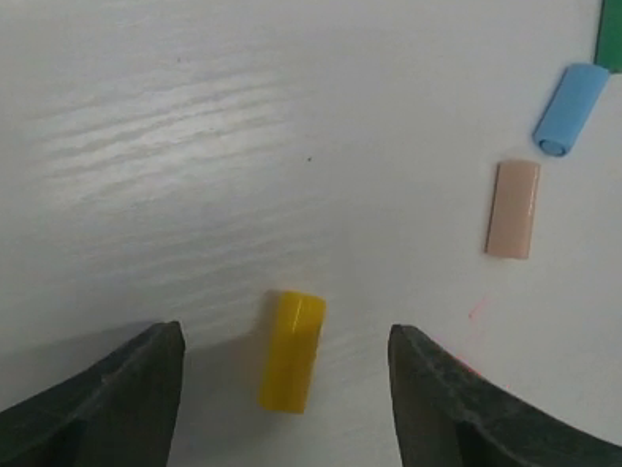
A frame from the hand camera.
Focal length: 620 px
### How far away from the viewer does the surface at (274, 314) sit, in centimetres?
16.0 cm

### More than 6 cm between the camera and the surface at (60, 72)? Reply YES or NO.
YES

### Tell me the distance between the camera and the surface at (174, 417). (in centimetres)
14.1 cm

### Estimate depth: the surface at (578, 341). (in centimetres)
21.6 cm

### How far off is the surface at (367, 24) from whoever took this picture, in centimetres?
16.7 cm

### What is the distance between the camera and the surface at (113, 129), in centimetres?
13.8 cm

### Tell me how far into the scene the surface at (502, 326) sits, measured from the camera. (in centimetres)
19.8 cm

